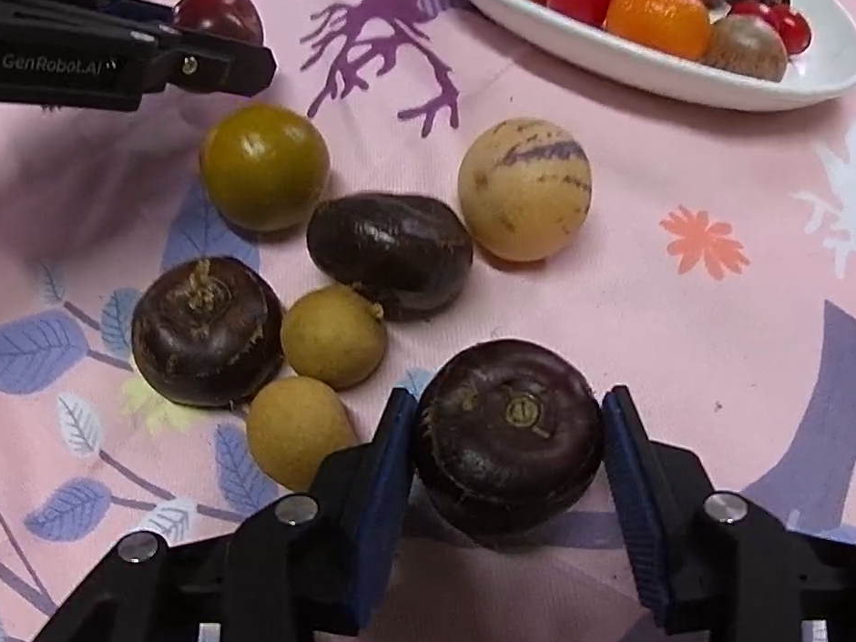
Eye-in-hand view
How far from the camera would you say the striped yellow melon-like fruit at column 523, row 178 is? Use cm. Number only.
14.7
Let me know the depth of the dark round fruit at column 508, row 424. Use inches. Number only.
4.2
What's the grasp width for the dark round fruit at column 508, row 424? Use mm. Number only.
40
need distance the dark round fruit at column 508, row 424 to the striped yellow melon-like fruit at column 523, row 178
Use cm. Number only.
6.7
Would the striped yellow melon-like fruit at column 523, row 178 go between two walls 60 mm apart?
Yep
